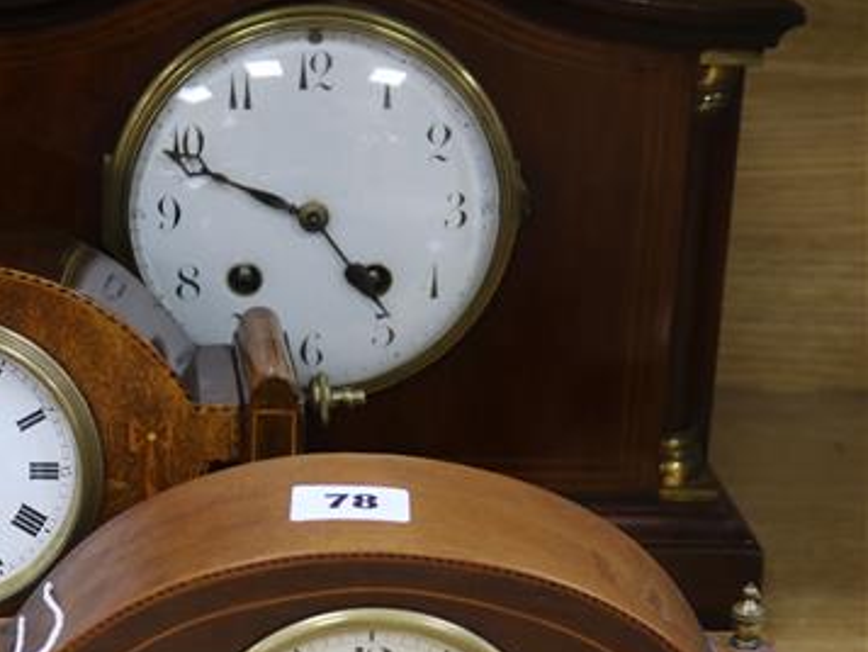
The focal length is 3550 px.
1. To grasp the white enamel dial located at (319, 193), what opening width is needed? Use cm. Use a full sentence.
From the image, the width of the white enamel dial located at (319, 193) is estimated at 11.9 centimetres.
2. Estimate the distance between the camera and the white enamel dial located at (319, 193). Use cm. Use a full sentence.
The image puts the white enamel dial located at (319, 193) at a depth of 106.6 centimetres.
